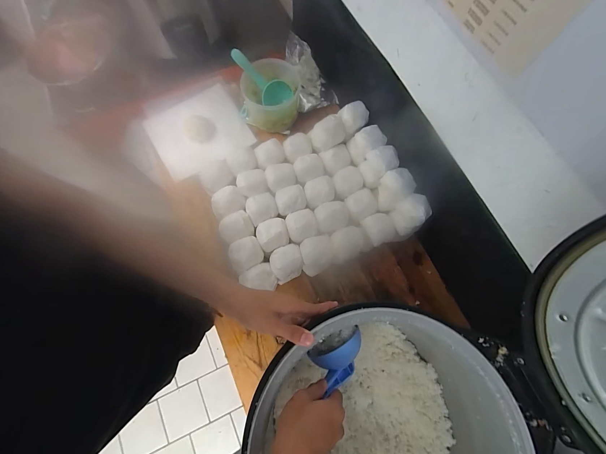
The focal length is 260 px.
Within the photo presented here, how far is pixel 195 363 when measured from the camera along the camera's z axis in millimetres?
1247

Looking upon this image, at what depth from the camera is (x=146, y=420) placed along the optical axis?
45.58 inches

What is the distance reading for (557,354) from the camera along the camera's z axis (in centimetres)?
30.4

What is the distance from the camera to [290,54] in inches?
31.02

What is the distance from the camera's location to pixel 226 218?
663 mm

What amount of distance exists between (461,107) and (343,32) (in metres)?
0.391

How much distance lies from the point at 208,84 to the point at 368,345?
0.888m

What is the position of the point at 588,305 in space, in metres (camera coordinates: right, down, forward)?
(0.287, 0.079, 0.263)

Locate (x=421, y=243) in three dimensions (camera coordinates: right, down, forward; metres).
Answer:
(0.318, 0.045, 0.701)

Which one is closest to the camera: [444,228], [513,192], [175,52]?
[513,192]

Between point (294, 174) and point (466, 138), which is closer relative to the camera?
point (466, 138)

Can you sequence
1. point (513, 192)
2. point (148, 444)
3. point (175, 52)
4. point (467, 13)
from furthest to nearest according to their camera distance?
point (148, 444) > point (175, 52) > point (513, 192) > point (467, 13)

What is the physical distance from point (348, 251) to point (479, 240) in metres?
0.309

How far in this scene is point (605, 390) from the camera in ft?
0.901

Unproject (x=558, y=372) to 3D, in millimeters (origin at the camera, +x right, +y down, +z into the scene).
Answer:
(304, 173, 310)

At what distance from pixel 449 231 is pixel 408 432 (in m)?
0.443

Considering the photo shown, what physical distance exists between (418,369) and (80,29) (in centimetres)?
123.8

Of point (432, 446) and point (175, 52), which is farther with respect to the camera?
point (175, 52)

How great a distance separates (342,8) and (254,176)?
451mm

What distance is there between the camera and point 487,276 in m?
0.618

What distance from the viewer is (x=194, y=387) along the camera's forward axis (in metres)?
1.245

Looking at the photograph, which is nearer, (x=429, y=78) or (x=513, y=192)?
(x=513, y=192)

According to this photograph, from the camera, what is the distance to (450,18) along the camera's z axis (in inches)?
15.51
